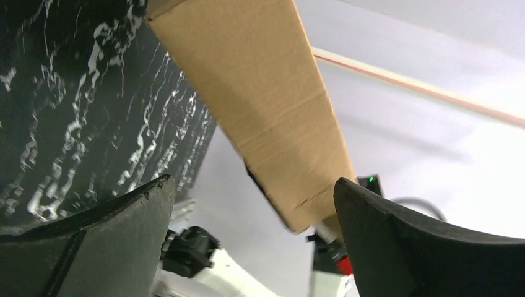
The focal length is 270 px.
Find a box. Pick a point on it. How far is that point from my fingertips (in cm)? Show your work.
Where the fingertips would meet: at (253, 183), depth ≈ 14.9 cm
Box: at (236, 43), depth ≈ 12.8 cm
Forward = object depth - fingertip depth = 12.8 - 14.9 = -2.1 cm
Right of the fingertips ≈ -0.8 cm
Down from the fingertips ≈ -6.9 cm
Straight-line distance = sqrt(forward^2 + right^2 + down^2) = sqrt((-2.1)^2 + (-0.8)^2 + (-6.9)^2) = 7.3 cm
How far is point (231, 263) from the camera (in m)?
0.534
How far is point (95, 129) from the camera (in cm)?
30.8
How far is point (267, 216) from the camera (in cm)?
80.5
